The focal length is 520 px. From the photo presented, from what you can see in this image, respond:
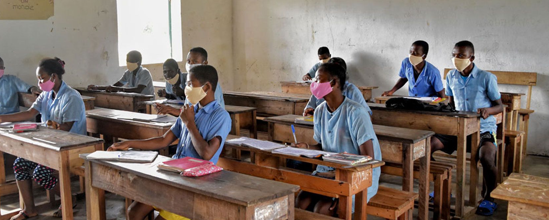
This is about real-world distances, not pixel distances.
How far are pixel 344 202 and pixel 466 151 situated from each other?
1927 mm

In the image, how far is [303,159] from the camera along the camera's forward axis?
9.37 feet

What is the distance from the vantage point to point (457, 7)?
22.5ft

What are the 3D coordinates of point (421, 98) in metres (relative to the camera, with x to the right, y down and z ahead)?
(1.35, -0.10, 4.90)

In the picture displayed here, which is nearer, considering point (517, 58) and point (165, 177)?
point (165, 177)

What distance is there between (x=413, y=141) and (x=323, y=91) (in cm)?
74

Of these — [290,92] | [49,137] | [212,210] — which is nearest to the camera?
[212,210]

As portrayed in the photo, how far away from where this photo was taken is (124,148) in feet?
9.80

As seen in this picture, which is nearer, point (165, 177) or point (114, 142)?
point (165, 177)

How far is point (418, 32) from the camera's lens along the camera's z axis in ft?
23.8

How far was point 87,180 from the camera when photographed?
2.87 metres

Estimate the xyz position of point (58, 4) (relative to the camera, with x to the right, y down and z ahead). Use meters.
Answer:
(-2.76, -1.35, 6.59)

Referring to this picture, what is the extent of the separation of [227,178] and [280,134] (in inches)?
78.1

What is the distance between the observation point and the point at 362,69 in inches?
310

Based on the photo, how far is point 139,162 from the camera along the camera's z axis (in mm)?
2636

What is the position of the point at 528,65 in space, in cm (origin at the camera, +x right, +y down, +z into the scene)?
(305, -54, 644)

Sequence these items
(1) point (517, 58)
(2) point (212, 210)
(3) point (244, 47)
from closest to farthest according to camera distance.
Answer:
(2) point (212, 210), (1) point (517, 58), (3) point (244, 47)

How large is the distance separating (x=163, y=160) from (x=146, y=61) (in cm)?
575

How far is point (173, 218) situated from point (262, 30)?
678cm

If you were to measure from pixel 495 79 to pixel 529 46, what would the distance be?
2214 mm

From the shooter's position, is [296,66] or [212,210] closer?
[212,210]

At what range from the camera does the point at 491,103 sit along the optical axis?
460cm

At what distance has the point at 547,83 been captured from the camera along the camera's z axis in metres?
6.36
